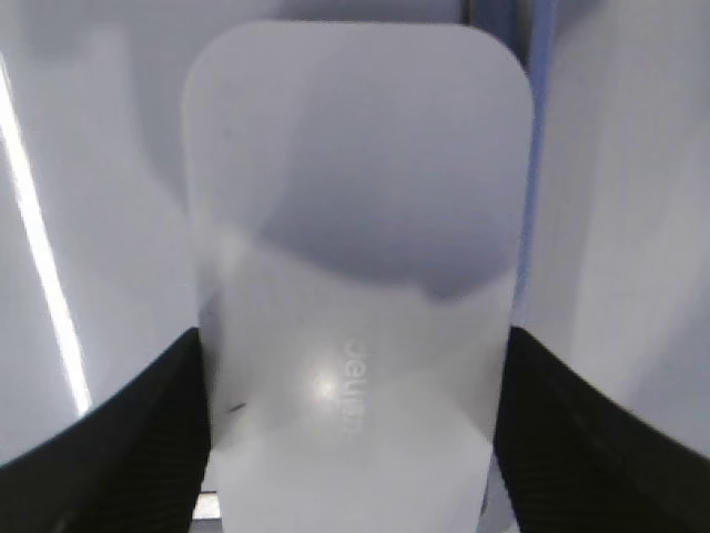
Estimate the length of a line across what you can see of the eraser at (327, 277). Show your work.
True size ~ 6.0 cm
Opposite edges: (198, 277), (514, 277)
Size in the image = 514 - 198 = 316 px
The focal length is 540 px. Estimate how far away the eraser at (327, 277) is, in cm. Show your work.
Distance from the camera = focal length * true size / size in the image = 540 * 6.0 / 316 = 10.3 cm
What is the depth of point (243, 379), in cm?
11.0
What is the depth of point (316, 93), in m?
0.09
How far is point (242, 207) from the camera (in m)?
0.10
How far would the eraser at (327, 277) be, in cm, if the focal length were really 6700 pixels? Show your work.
Distance from the camera = focal length * true size / size in the image = 6700 * 6.0 / 316 = 127.2 cm
